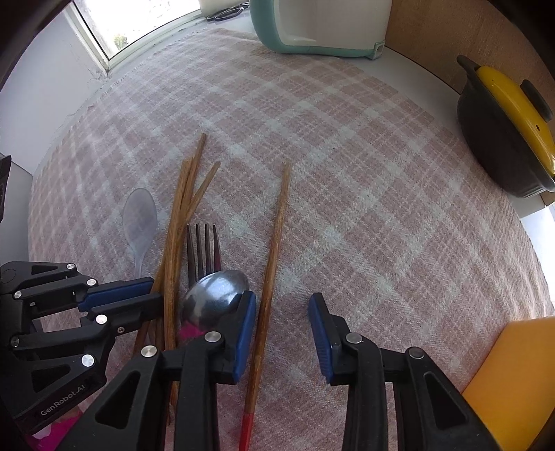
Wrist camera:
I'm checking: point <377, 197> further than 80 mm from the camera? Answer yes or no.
Yes
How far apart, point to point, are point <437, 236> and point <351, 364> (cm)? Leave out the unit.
12.0
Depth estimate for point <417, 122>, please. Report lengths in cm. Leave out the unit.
15.5
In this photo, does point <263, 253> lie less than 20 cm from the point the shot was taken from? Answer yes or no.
Yes
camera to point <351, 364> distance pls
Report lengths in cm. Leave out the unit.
6.9
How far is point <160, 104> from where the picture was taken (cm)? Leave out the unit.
18.6
